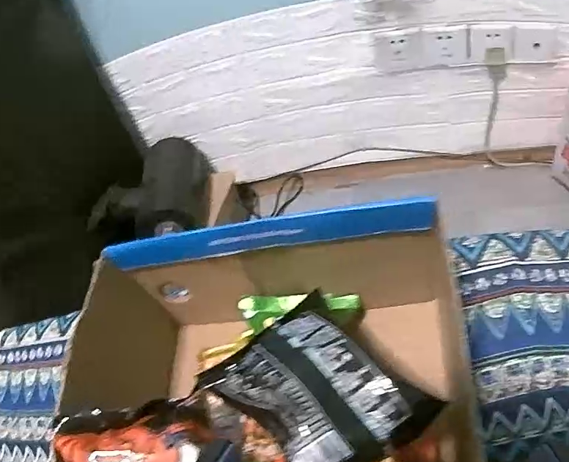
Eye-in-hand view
Q: From the camera's point of view, is the blue cardboard box seen at (x=272, y=230) more than 0.2 meters away?
A: Yes.
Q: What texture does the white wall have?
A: A brick-like texture.
Q: Between the point at (x=311, y=39) and the blue cardboard box seen at (x=272, y=230), how far is it, in meters?
A: 0.609 meters.
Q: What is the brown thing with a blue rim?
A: It is an open cardboard box holding packaged items.
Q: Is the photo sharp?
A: No, it looks somewhat blurry and grainy.
